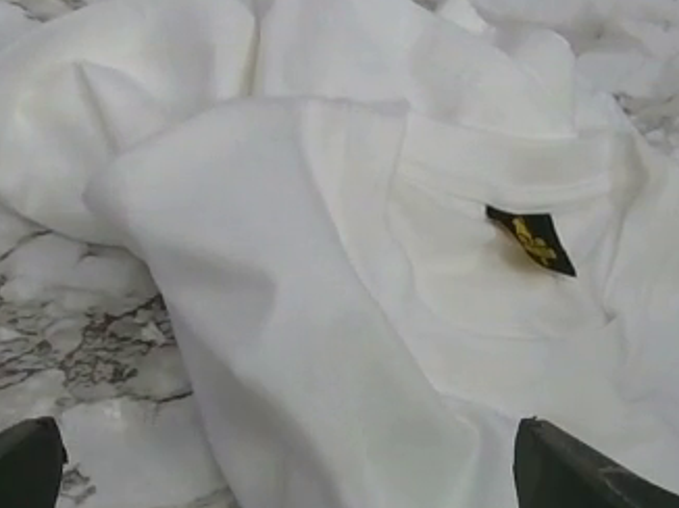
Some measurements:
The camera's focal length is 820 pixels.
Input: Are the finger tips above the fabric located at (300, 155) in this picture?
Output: No.
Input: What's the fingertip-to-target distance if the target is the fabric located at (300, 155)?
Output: 6.0 inches.
